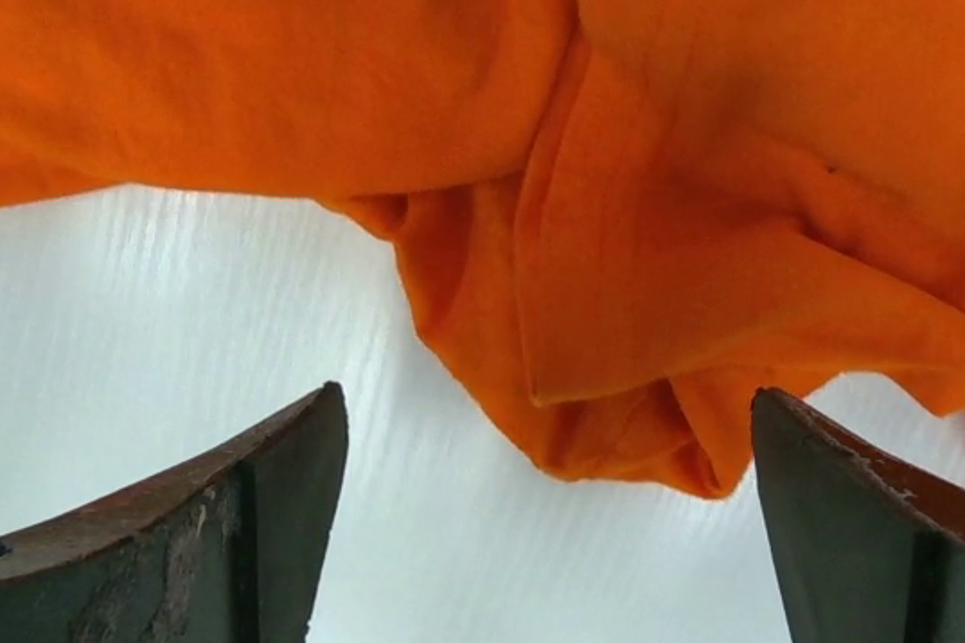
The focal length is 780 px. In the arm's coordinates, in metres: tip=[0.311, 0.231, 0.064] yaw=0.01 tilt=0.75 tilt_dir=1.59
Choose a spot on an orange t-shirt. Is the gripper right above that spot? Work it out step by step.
Orange t-shirt: pixel (766, 121)
Where the gripper would land: (550, 375)
Gap right in the image ≈ 0.046 m
Gap up in the image ≈ 0.056 m
Image right, in the arm's axes = (cos(yaw), sin(yaw)) = (cos(0.01), sin(0.01)) = (1.000, 0.010)
Image up, in the arm's axes = (-sin(yaw), cos(yaw)) = (-0.010, 1.000)
Move = gap right × image right + gap up × image up = 0.046 × (1.000, 0.010) + 0.056 × (-0.010, 1.000) = (0.045, 0.056) m
Target = tip + move = (0.311, 0.231) + (0.045, 0.056) = (0.356, 0.287) m
Distance to move = √(0.045² + 0.056²) = 0.072 m
Lined up (within 0.02 m)? 0.072 ≥ 0.02, so no
